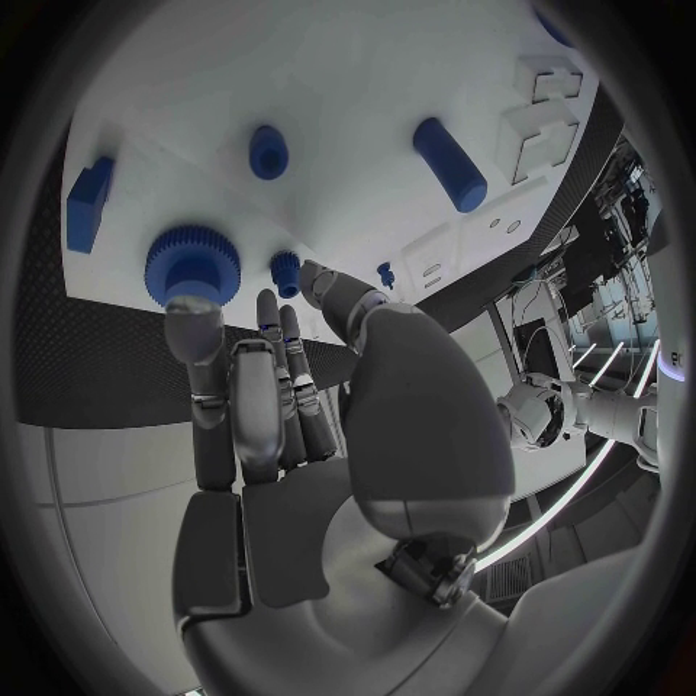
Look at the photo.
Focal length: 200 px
blue gear pixel:
(x=190, y=263)
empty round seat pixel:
Not in frame.
measured depth of point (x=319, y=158):
8.1 cm.
point (x=487, y=167) distance from viewpoint:
10.0 cm.
